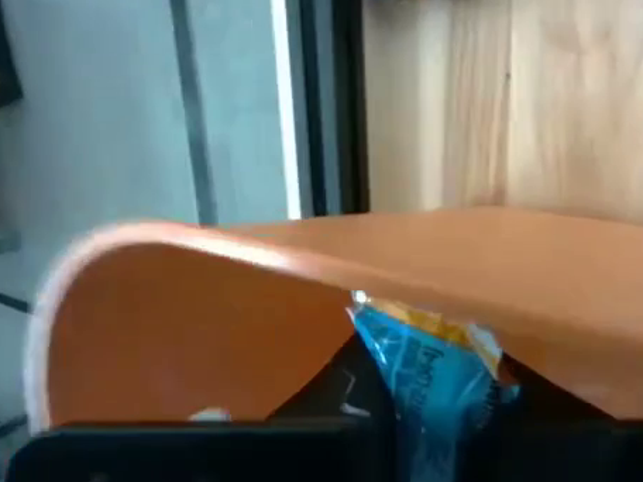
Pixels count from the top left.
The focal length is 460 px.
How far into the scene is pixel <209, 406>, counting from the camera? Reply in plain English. Pixel <209, 406> has a depth from the camera of 0.4 ft.
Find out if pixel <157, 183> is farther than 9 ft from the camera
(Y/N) N.
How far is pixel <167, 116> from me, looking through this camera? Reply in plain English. In camera coordinates, pixel <167, 116> has a depth of 5.1 ft.
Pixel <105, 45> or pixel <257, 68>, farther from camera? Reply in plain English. Between pixel <105, 45> and pixel <257, 68>, the object deeper in the scene is pixel <105, 45>.
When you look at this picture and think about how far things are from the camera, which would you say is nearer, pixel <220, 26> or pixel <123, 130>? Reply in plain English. Depth-wise, of pixel <220, 26> and pixel <123, 130>, the nearer is pixel <220, 26>.
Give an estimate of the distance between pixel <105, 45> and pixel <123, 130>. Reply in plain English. The 3D distance between pixel <105, 45> and pixel <123, 130> comes to 0.9 ft.
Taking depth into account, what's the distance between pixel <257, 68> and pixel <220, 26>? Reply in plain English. In the real scene, pixel <257, 68> and pixel <220, 26> are separated by 0.6 ft, point to point.
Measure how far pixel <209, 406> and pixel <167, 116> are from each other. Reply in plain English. The actual distance between pixel <209, 406> and pixel <167, 116> is close to 5.1 ft.
